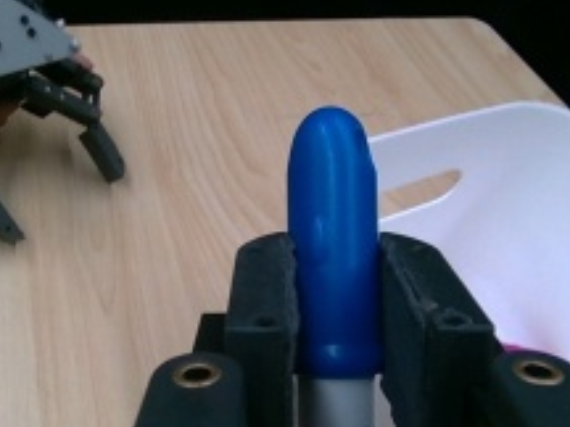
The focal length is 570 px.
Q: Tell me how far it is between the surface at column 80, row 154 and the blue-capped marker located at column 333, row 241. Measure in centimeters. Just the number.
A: 36.7
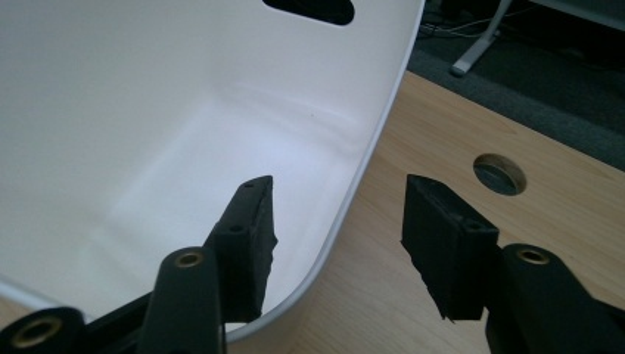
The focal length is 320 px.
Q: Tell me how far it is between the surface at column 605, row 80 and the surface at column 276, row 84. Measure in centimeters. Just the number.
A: 199.3
